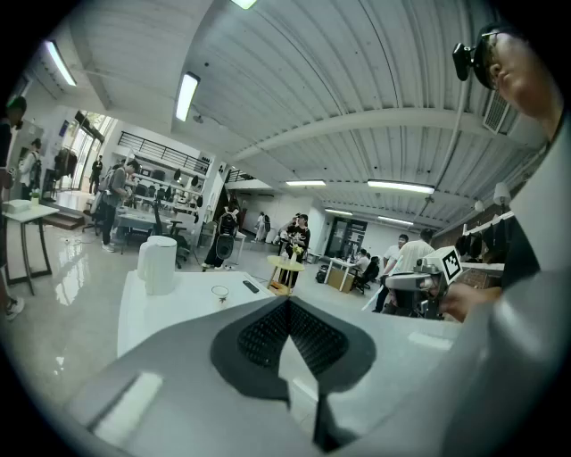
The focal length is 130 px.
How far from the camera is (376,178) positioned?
2.649 metres

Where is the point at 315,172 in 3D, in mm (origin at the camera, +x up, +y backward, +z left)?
(1529, -3377, -755)

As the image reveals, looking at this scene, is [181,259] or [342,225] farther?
[342,225]

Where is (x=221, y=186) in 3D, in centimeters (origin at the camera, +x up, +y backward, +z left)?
(183.8, -514.1, 269.4)

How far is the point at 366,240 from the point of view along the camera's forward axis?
4533 mm

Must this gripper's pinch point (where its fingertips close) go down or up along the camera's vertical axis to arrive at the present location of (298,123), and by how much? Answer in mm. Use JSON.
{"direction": "up", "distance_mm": 1747}

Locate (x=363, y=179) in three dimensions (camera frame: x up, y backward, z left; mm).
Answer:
(1223, -2902, -1850)

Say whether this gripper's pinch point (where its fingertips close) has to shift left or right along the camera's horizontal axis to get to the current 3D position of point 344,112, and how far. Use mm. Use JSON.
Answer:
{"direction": "right", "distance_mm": 737}

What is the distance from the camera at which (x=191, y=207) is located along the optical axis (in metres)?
2.919

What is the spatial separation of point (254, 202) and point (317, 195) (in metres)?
2.529

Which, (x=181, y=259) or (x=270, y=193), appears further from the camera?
(x=270, y=193)

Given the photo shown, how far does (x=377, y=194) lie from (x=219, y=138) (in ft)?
14.465

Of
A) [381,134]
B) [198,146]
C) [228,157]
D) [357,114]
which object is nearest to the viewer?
[357,114]

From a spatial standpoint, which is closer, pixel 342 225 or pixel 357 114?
pixel 357 114

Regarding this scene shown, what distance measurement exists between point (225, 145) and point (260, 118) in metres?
1.680

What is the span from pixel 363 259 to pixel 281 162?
3.459 metres

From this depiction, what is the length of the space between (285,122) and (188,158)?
7.324 m

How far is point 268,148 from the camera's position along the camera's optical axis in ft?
8.224

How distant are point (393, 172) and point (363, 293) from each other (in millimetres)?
3073

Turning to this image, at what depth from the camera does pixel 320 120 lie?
161.6 centimetres

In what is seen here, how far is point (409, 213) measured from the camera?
3.568 meters

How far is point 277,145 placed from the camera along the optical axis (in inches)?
91.01

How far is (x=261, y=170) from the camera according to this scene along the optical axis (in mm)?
4185

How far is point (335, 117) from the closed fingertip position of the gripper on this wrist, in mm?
2175

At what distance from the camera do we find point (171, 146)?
513.5 centimetres

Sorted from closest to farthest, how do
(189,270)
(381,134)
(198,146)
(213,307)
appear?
(213,307) → (381,134) → (189,270) → (198,146)

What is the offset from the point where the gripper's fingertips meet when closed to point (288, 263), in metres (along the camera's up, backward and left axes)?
(-0.422, -1.781, -0.018)
